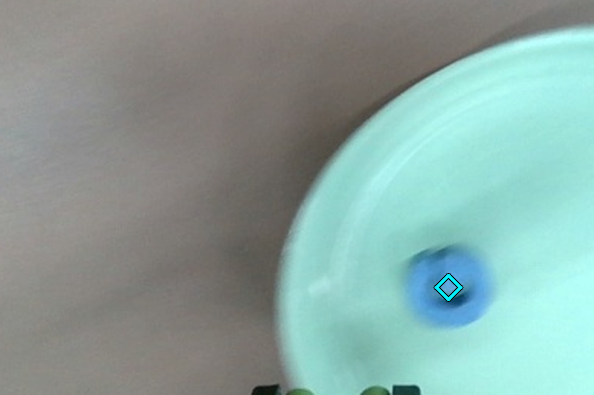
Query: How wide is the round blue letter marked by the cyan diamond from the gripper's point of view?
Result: 3.0 cm
